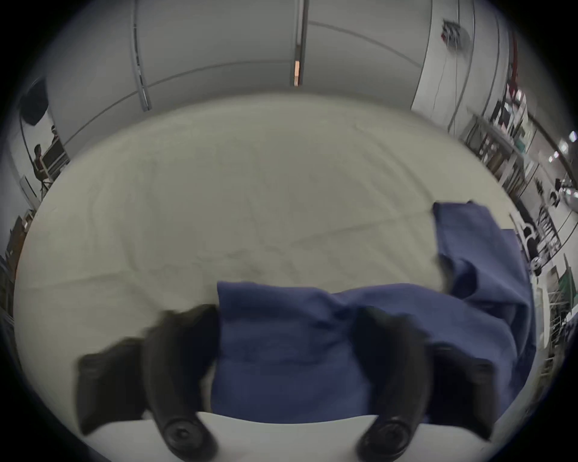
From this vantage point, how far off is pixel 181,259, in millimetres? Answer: ~105 millimetres
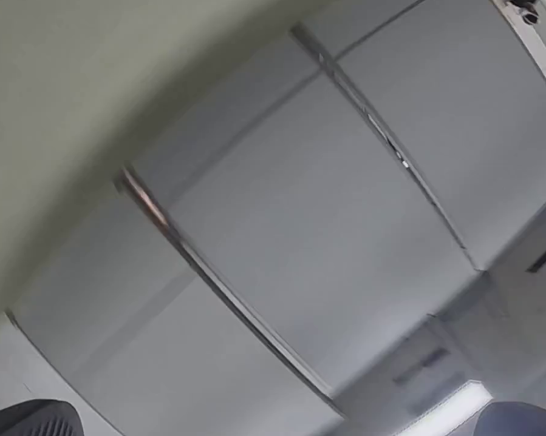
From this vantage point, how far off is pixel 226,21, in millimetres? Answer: ~735 millimetres
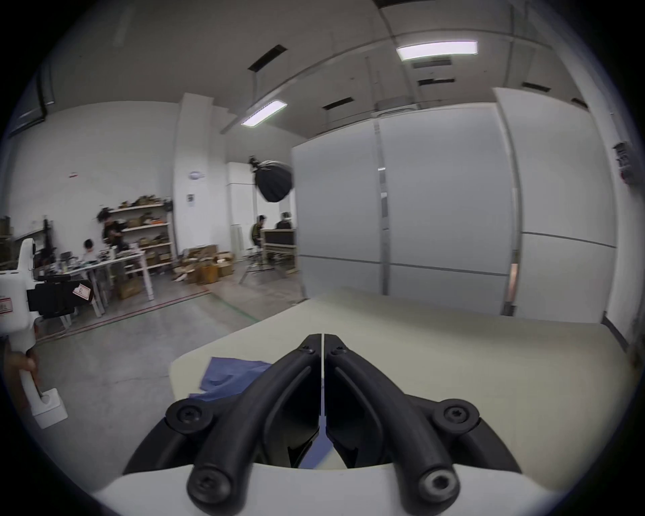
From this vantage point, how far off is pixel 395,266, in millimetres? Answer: ~1454 millimetres
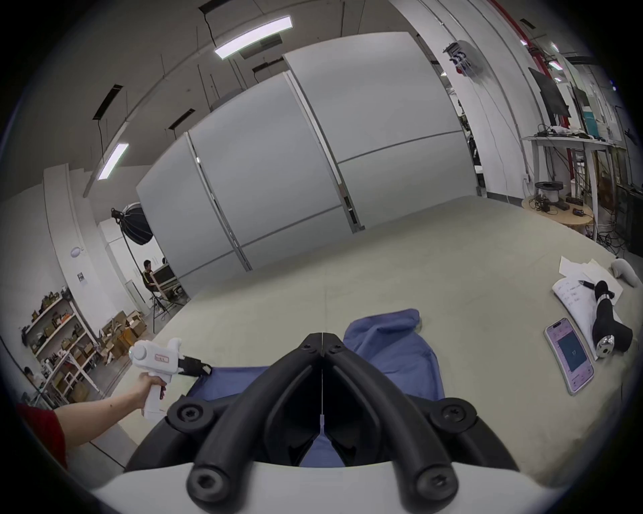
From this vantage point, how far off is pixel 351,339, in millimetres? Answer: ~382 millimetres
